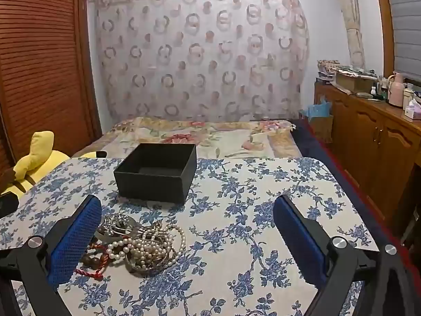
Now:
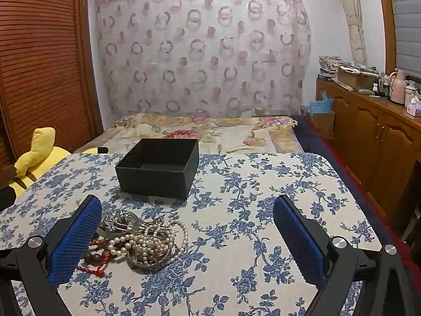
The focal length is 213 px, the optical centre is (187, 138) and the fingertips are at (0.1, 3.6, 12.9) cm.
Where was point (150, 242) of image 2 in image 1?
[148, 246]
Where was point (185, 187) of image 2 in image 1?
[182, 191]
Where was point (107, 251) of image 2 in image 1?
[105, 255]
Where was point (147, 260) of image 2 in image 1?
[144, 264]
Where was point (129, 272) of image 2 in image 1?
[127, 275]
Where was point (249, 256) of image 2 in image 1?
[246, 260]
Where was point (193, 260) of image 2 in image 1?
[190, 264]
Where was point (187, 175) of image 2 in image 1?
[185, 180]
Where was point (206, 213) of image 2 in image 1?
[203, 217]
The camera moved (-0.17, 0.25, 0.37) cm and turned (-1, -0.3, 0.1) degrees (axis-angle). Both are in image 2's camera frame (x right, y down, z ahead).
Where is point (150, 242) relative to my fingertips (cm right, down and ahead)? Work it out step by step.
Same point in image 1: (148, 246)
Lens distortion: too large to triangulate
Depth by eye ≈ 24.7 cm
Right of the camera ≈ -4.7 cm
Down from the camera ≈ 13.3 cm
From the fingertips = (right, down, depth) - fingertips = (-4.7, 13.3, 24.7) - (0.1, 3.6, 12.9) = (-4.8, 9.7, 11.8) cm
Is that point where the fingertips would close? no
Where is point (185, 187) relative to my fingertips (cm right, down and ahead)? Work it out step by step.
Same point in image 1: (182, 191)
Lens distortion: small
With the camera's turn undone = (182, 191) rotated by (1, 0.3, -0.1) degrees = (183, 187)
Disparity in x = 183 - 185 = -2 px, too small to triangulate
Depth by eye ≈ 34.2 cm
Right of the camera = (x - centre x) * depth / focal length = (185 - 187) * 34.2 / 213 = -0.3 cm
Down from the camera = (y - centre y) * depth / focal length = (187 - 138) * 34.2 / 213 = 7.9 cm
From the fingertips = (right, down, depth) - fingertips = (-0.3, 7.9, 34.2) - (0.1, 3.6, 12.9) = (-0.4, 4.3, 21.3) cm
Is that point where the fingertips would close? no
